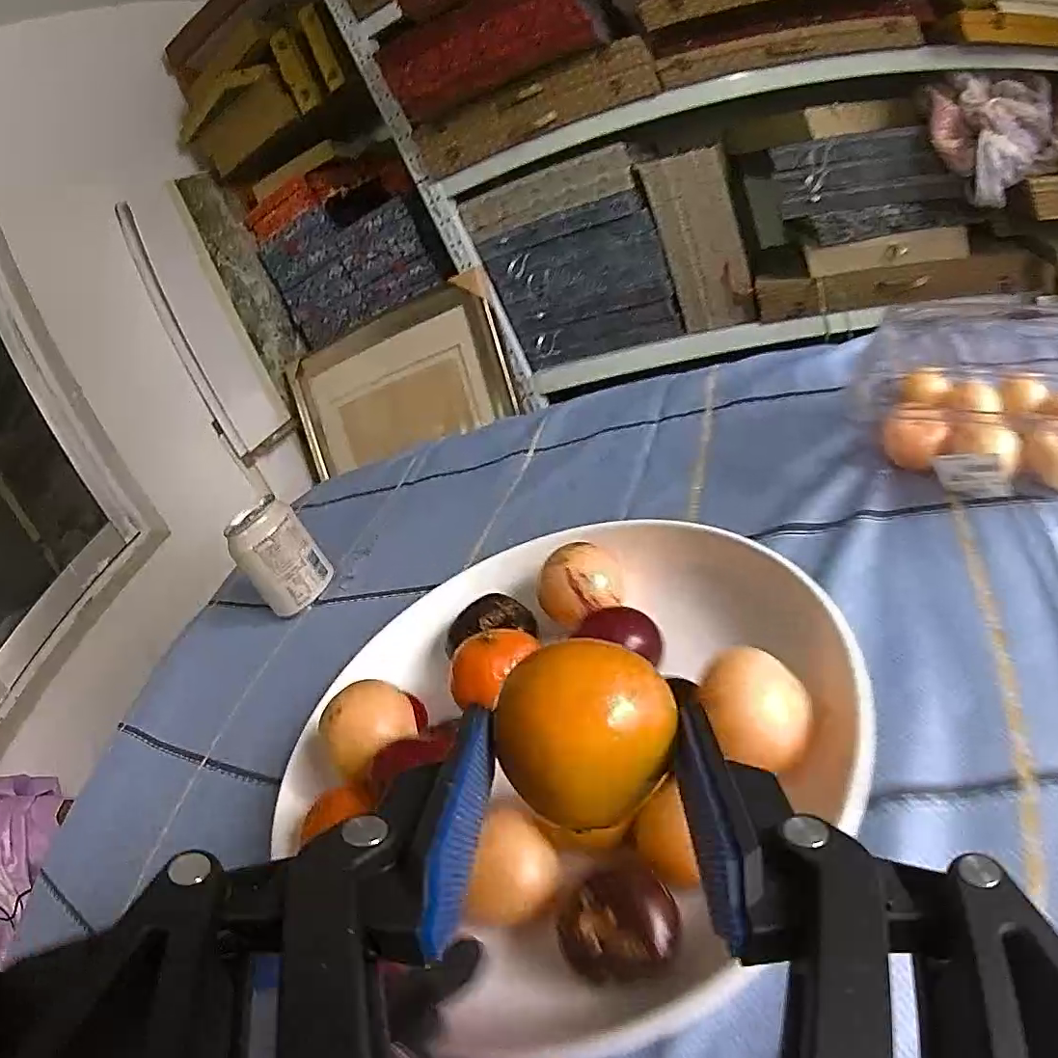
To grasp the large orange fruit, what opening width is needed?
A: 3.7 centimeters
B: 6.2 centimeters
A
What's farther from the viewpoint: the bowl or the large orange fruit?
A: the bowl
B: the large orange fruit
A
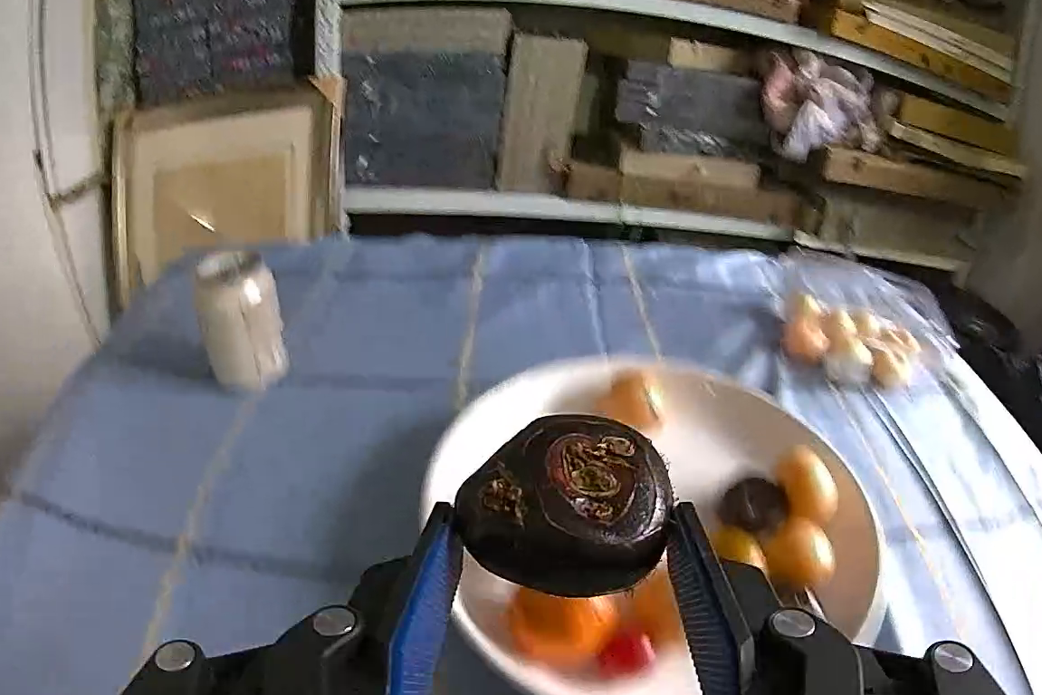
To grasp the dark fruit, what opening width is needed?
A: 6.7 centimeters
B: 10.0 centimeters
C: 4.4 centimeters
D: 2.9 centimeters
C
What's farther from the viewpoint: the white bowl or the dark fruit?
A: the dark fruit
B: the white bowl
B
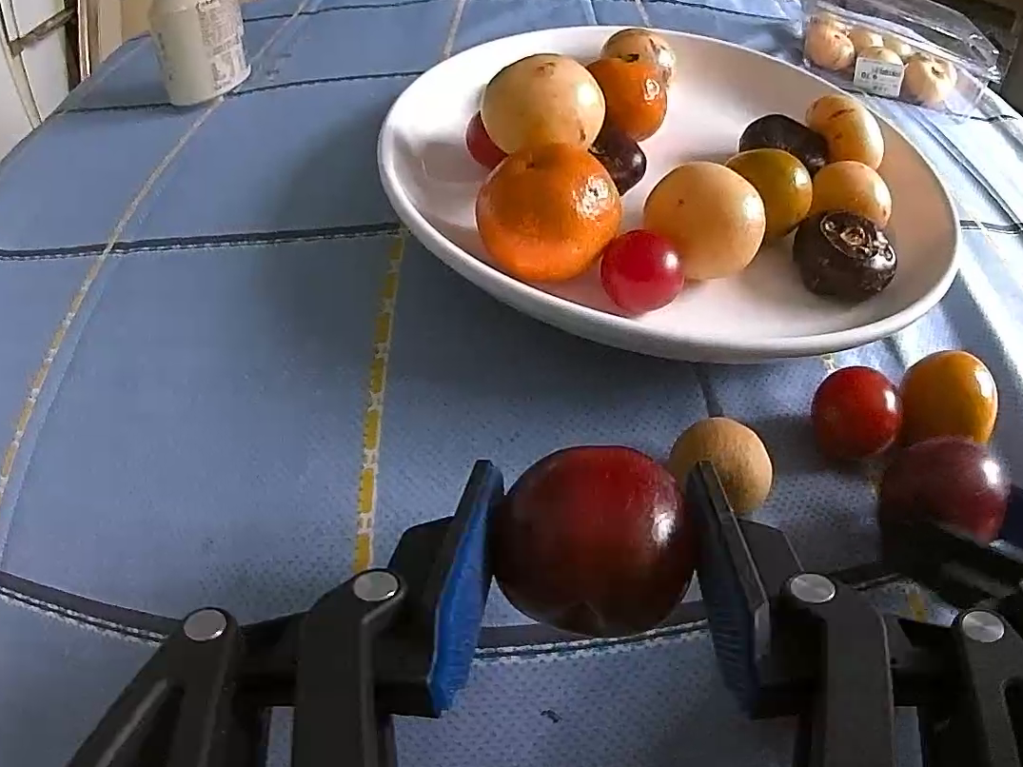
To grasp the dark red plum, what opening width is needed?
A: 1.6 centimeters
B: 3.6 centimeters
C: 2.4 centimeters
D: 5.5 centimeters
B
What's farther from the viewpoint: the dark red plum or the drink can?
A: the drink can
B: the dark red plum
A
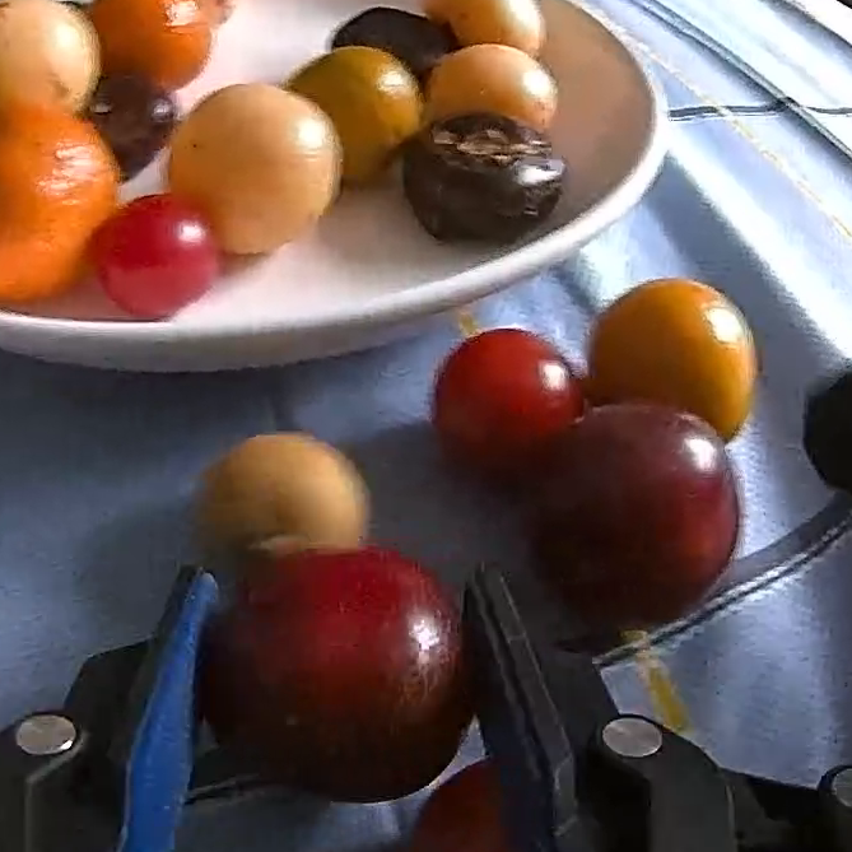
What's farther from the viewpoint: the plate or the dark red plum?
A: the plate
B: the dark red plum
A
